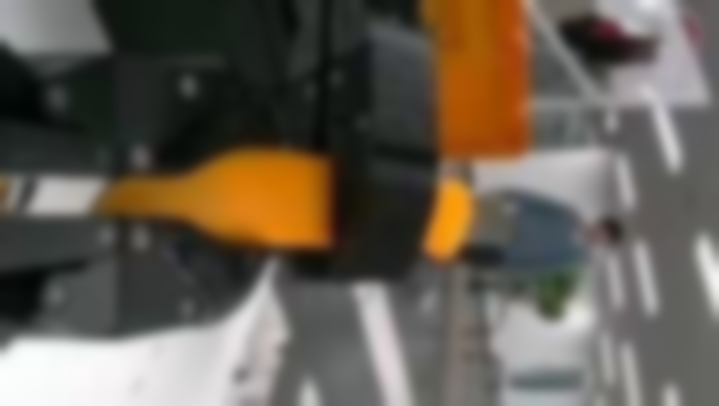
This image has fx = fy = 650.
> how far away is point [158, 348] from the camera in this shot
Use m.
Approx. 0.59 metres.
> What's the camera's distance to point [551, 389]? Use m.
Approx. 11.23 metres.
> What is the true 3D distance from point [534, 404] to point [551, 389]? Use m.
Approx. 0.44 metres.
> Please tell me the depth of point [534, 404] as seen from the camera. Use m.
Approx. 11.37 metres.
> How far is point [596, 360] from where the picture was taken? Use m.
Approx. 10.97 metres.
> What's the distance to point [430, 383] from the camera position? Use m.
Approx. 6.79 metres.
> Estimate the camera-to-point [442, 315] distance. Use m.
Approx. 7.91 metres.
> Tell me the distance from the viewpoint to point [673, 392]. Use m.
Approx. 7.10 metres.
